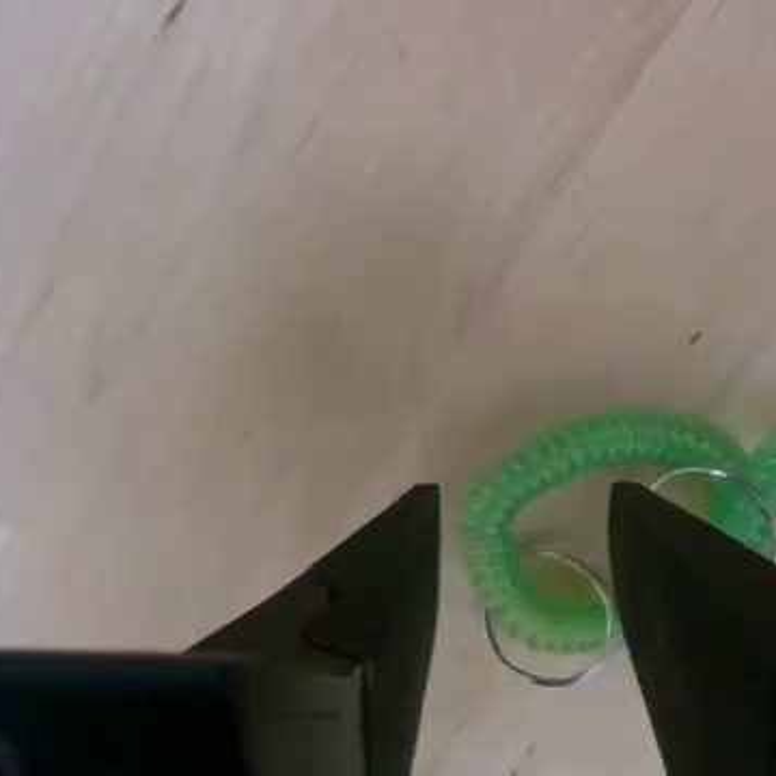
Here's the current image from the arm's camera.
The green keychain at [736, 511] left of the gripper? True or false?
false
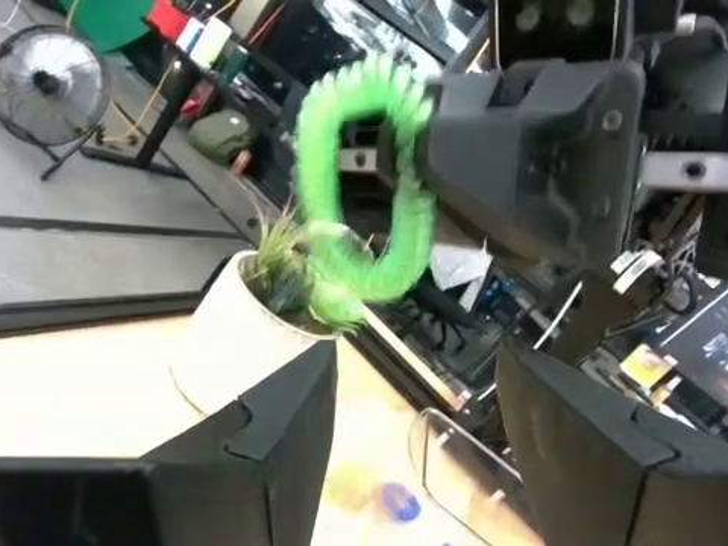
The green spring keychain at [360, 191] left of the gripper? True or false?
true
